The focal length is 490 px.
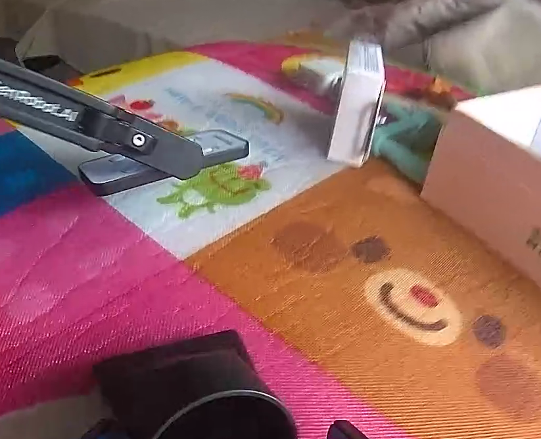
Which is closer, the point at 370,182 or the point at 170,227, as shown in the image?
the point at 170,227

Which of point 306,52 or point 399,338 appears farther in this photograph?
point 306,52

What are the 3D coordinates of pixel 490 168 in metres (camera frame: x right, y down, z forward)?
(0.128, -0.034, 0.266)

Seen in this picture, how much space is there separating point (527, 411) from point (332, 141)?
0.687ft

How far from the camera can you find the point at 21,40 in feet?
3.972

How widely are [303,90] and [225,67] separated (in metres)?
0.079

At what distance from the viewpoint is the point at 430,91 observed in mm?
422

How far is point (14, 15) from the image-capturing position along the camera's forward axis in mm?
1299

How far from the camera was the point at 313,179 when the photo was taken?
31.9cm

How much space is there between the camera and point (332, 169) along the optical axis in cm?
33.3

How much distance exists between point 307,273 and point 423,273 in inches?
2.60

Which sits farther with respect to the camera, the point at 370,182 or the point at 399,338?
the point at 370,182

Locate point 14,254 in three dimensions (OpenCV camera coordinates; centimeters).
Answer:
(-13.5, 1.5, 23.5)

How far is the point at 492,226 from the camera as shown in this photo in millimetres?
276

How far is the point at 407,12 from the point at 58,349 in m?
0.593

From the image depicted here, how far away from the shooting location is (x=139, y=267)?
0.779 feet

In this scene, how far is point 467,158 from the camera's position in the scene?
0.907 ft
